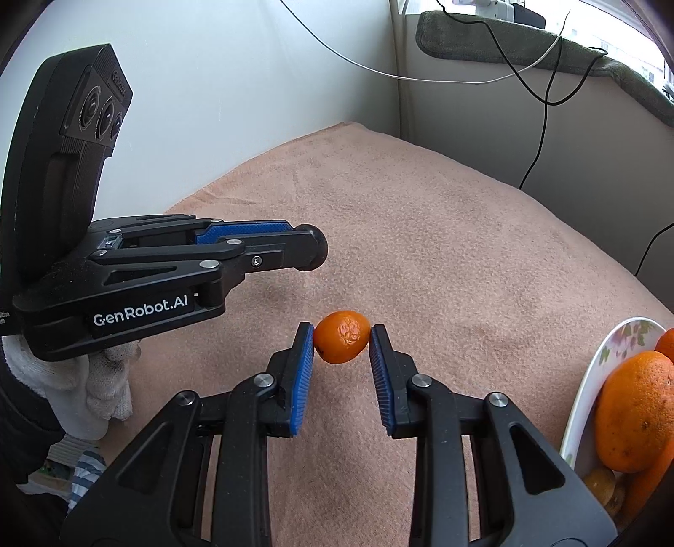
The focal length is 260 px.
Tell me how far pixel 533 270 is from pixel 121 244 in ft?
0.867

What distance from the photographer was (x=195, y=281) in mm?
73

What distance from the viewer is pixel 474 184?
0.735ft

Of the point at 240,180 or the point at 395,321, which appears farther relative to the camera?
the point at 240,180

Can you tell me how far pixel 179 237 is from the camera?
0.129m

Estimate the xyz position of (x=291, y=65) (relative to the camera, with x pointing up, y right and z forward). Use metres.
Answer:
(0.257, -0.060, 0.256)

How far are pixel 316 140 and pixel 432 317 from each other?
28.3 cm

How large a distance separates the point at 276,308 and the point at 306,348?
7.7 cm

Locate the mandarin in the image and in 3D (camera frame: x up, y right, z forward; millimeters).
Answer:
(341,337), at (-32, 2, 113)

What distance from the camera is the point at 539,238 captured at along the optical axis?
0.564 feet

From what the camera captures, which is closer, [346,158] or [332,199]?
[332,199]

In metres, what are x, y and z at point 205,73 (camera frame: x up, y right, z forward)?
(0.211, -0.146, 0.198)

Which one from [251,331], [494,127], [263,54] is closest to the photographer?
[251,331]

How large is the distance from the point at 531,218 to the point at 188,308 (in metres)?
0.258

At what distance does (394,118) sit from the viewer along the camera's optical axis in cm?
42.9

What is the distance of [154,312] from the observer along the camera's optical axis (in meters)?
0.065

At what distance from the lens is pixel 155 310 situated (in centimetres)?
6.5

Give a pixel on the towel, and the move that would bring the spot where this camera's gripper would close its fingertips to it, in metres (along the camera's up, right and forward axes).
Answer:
(421, 253), offset (0.046, 0.059, 0.053)

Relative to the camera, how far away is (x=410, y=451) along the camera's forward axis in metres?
0.102
